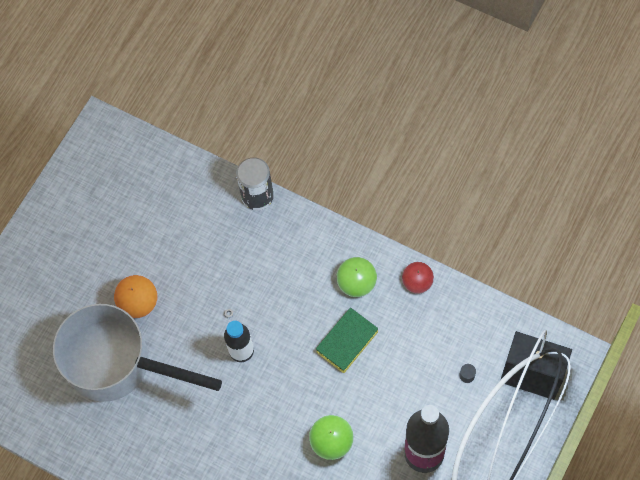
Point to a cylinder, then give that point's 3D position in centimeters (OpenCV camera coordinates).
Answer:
(467, 373), at (28.1, 25.4, 263.0)

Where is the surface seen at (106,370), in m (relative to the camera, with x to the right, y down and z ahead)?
(-0.415, 0.254, 2.688)

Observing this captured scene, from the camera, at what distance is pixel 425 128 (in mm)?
3661

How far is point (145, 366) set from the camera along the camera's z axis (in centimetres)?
259.2

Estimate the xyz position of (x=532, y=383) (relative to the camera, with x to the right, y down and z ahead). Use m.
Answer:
(0.398, 0.268, 2.585)

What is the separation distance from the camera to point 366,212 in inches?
140.94

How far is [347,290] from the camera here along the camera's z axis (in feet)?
8.794

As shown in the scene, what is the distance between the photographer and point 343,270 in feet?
8.788

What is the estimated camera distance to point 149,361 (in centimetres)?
259.3

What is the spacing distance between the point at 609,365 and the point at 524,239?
112.7 centimetres

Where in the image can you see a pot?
(110, 355)

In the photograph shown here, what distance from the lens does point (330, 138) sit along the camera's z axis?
366.1 cm

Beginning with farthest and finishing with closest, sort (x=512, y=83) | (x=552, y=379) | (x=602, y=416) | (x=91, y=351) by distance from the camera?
(x=512, y=83), (x=602, y=416), (x=91, y=351), (x=552, y=379)

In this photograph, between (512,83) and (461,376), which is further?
(512,83)

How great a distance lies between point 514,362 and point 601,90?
1.377 metres

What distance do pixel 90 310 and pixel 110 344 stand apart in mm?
90

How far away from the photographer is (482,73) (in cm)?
371.4

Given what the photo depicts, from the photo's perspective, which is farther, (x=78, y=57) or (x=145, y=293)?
(x=78, y=57)

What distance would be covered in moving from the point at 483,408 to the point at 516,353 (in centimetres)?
16.9
